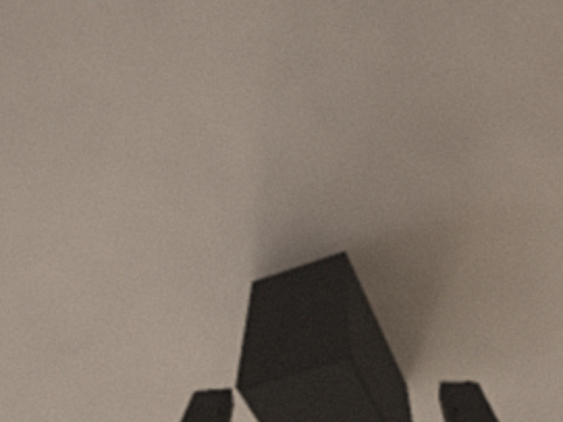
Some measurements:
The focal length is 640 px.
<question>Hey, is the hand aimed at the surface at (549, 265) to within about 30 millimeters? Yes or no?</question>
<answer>no</answer>
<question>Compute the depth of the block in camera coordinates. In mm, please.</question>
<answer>183 millimeters</answer>
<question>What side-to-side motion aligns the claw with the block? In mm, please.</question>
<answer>left 1 millimeter</answer>
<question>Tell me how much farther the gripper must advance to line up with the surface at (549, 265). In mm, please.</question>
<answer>75 millimeters</answer>
